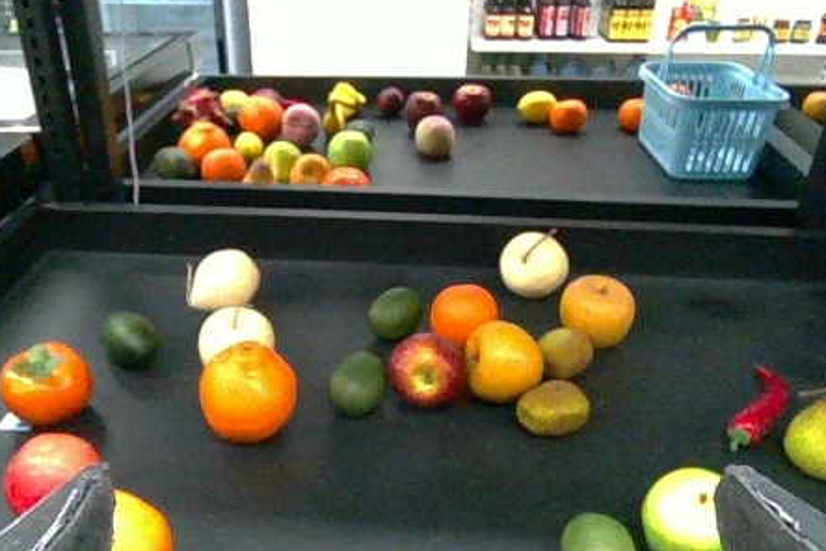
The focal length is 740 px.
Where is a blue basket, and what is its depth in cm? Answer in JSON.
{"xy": [706, 131], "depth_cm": 136.9}
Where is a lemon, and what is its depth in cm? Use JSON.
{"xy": [536, 105], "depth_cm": 174.4}
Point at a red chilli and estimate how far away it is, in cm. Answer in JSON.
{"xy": [759, 416], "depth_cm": 71.6}
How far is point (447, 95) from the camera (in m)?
1.858
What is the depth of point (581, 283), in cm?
89.1
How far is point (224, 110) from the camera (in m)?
1.623
